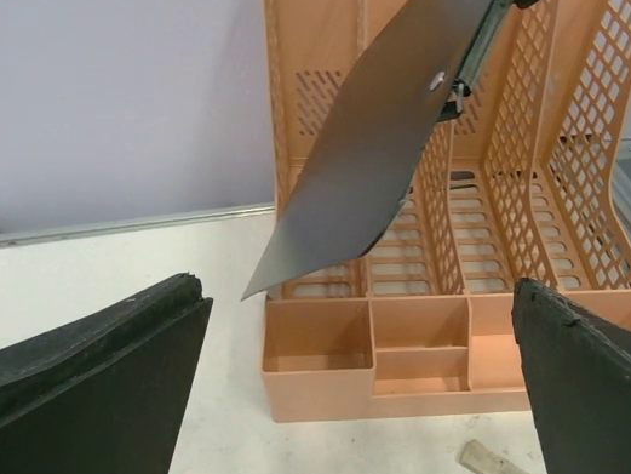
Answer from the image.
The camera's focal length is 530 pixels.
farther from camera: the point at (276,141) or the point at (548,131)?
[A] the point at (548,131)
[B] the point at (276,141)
[A]
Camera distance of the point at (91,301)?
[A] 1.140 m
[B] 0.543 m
[B]
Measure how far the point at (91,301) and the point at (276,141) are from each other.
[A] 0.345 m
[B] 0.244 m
[B]
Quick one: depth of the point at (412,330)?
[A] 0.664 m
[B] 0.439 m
[B]
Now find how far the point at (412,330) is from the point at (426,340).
0.018 m
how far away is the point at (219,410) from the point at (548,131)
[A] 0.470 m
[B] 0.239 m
[A]
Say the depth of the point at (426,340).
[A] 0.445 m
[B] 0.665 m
[A]
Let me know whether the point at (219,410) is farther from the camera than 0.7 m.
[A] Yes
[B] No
[B]
